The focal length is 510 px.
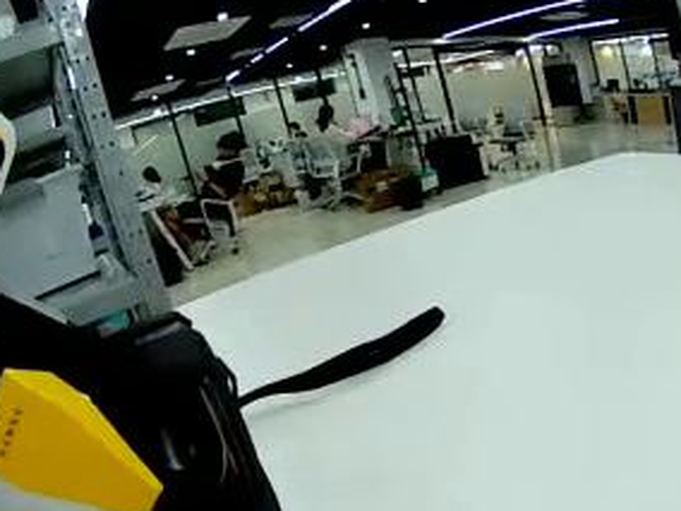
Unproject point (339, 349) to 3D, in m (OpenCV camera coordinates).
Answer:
(0.000, 0.059, 0.319)

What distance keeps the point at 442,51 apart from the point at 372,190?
2344mm

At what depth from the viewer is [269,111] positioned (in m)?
5.706

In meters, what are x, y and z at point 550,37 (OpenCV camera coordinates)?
(2.837, -2.976, 5.940)

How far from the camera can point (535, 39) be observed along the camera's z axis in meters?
5.946

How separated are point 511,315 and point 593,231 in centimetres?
20.0

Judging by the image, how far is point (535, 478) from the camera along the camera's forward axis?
165 mm

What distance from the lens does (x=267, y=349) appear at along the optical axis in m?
0.345

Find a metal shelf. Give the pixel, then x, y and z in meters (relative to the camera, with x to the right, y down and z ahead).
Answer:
[63,44], at (-0.495, -0.425, 0.801)

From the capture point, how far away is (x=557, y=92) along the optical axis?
19.167ft

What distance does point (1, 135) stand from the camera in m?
0.167

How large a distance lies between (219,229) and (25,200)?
376.5cm

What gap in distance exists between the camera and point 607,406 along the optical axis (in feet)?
0.639

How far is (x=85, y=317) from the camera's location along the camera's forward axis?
2.877 ft

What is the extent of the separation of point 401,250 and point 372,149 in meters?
4.944

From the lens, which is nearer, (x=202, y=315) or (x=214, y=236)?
(x=202, y=315)

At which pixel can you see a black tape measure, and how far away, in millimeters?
(207, 464), 133 millimeters

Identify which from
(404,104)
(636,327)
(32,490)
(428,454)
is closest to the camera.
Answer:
(32,490)

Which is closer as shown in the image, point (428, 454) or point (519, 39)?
point (428, 454)
